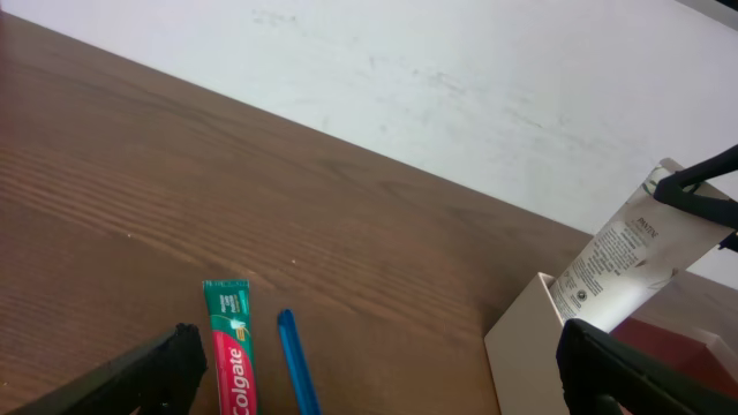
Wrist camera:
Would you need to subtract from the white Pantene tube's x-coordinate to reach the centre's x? yes
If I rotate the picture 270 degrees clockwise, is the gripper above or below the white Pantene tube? below
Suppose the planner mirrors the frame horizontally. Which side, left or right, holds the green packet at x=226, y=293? right
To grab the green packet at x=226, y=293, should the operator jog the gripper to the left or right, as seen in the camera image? left
